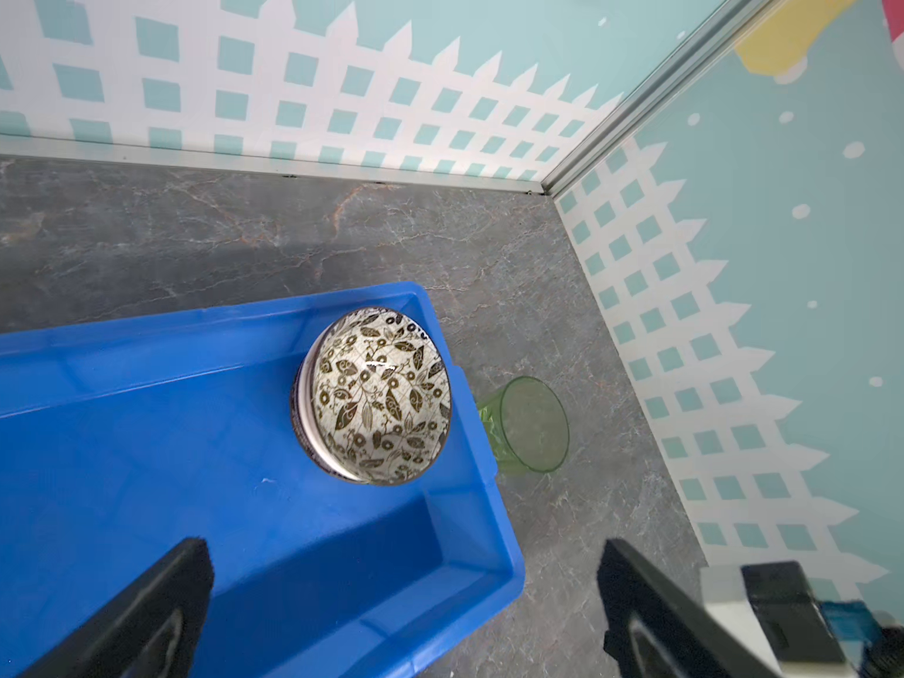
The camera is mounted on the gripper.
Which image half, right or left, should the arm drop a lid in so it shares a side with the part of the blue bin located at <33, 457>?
left
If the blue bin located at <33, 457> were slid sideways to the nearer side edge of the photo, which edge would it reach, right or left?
left
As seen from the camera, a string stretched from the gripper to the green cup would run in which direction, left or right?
right
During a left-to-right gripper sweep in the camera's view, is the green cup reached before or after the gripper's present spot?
after
